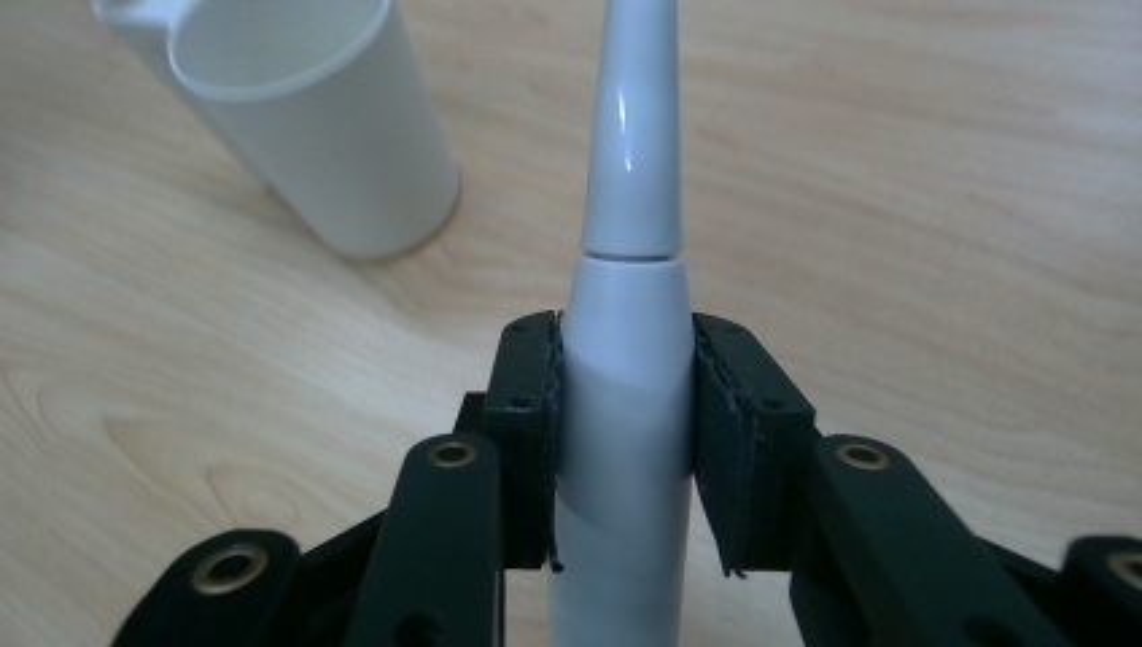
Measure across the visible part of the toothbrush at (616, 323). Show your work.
Actual size ≈ 2.0 cm
Edges: (561, 321), (690, 326)
Apparent size = √((690 - 561)² + (326 - 321)²) = 129 px
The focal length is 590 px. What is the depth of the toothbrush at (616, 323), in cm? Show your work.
Depth = focal length × actual size / apparent size = 590 × 2.0 / 129 = 9.1 cm
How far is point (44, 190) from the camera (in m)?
0.313
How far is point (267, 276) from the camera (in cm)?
26.6
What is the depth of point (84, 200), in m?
0.306
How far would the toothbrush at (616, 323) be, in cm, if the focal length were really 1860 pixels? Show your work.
Depth = focal length × actual size / apparent size = 1860 × 2.0 / 129 = 28.8 cm
